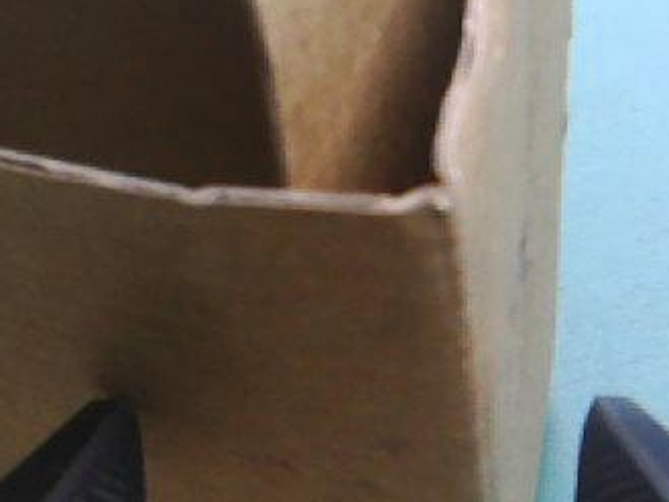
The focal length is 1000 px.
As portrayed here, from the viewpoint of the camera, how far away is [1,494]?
9.6 centimetres

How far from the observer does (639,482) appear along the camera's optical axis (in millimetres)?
99

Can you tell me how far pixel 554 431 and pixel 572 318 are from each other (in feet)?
0.127

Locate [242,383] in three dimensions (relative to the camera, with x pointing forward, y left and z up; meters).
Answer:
(0.114, 0.010, -0.015)

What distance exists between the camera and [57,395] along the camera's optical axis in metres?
0.139

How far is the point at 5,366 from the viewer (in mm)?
139

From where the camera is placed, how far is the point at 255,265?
94 mm

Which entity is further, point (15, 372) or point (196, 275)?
point (15, 372)

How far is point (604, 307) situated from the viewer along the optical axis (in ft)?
0.986

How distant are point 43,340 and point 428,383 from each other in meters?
0.052

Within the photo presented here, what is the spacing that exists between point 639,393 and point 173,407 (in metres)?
0.188

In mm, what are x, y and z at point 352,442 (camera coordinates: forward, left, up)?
(116, -2, -22)

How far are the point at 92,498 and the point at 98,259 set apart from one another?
2.4cm

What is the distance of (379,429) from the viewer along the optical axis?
11.1 centimetres

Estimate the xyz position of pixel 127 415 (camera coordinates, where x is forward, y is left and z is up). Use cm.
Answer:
(11.5, 2.3, -1.9)

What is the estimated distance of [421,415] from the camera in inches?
4.17

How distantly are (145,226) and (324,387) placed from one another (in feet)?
0.089

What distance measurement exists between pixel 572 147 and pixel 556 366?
8.9 cm

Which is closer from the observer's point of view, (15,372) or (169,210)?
(169,210)

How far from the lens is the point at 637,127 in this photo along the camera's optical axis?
0.346 metres

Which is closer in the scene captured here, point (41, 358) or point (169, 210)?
point (169, 210)
